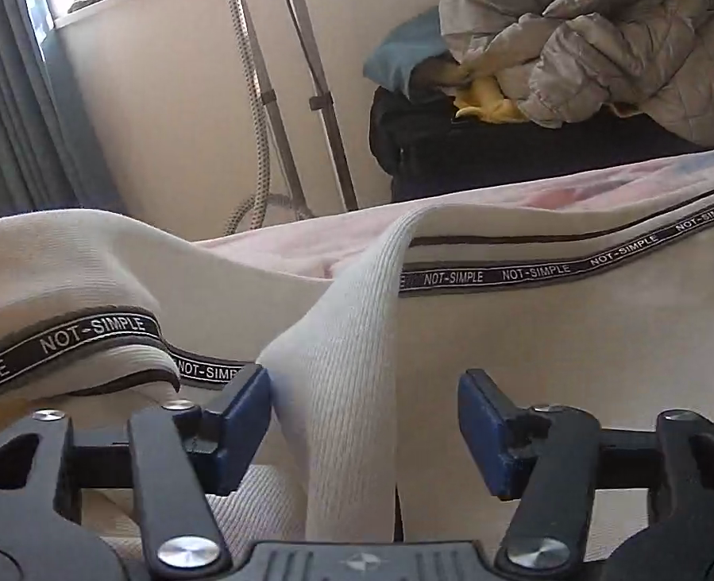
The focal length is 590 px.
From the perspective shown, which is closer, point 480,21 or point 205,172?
point 480,21

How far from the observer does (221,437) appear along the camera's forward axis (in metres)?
0.105

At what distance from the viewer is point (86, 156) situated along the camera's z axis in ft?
4.820

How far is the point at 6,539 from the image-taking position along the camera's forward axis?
59 millimetres

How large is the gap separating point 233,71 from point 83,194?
529mm

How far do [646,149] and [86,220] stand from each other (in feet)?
2.894

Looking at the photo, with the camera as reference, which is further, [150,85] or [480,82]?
[150,85]

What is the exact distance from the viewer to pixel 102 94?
1.432 m

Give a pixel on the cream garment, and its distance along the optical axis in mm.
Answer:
(649,343), 256 mm

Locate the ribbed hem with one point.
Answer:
(345, 397)

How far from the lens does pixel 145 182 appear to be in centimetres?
156.3

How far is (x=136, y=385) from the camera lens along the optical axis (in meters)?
0.167

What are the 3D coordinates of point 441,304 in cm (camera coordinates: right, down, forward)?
(3.8, 0.7, 26.7)

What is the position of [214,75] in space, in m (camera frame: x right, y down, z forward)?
(-0.360, -0.531, 1.395)

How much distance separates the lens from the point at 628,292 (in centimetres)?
27.7

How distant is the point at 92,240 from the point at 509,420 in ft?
0.522

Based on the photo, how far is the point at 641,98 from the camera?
0.858 metres

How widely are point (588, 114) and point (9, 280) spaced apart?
884mm

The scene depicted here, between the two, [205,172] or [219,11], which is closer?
[219,11]
